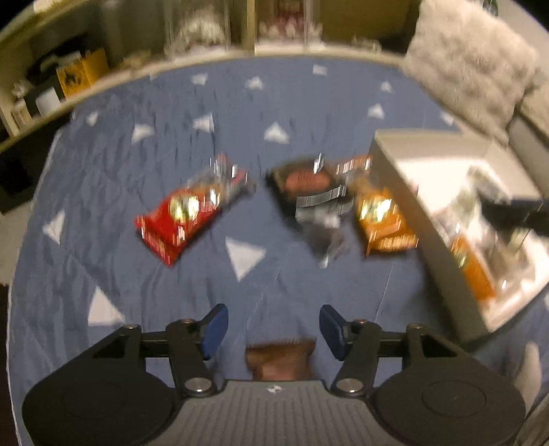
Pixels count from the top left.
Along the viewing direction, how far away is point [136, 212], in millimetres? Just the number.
250
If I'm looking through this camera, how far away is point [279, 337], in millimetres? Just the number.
208
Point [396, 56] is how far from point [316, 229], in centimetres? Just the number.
77.5
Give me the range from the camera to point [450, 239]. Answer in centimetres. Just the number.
23.1
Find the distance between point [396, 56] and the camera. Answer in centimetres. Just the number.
57.6
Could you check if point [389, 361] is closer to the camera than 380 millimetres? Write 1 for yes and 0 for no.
1
